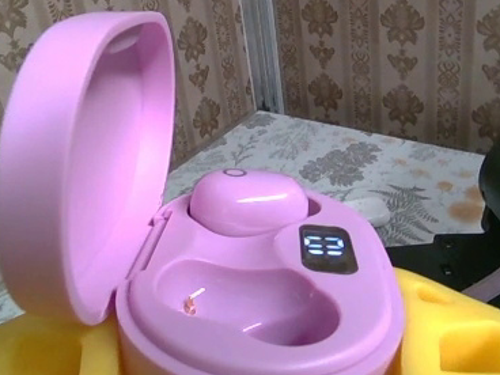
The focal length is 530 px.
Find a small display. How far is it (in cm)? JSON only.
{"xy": [326, 245], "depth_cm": 8.4}
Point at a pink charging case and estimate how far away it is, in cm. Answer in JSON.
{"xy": [250, 288], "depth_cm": 7.7}
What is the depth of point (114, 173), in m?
0.090
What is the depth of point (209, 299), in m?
0.076
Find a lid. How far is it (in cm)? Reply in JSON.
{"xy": [82, 247], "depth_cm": 7.3}
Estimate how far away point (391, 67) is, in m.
0.824
